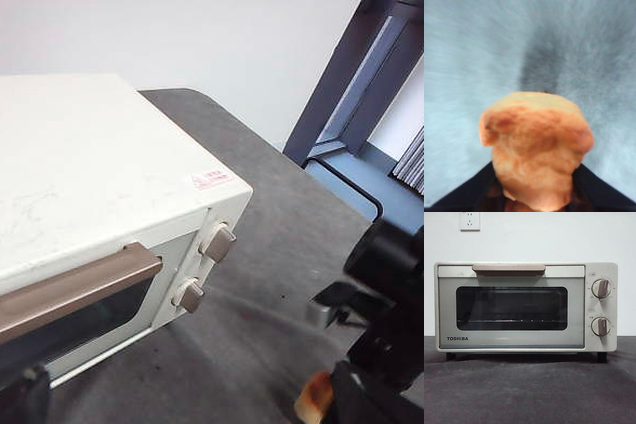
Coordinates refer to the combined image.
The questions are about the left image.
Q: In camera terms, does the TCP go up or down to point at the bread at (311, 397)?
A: down
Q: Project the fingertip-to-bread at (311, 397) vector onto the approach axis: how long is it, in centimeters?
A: 32.1
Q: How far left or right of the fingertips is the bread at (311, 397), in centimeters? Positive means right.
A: 12.1
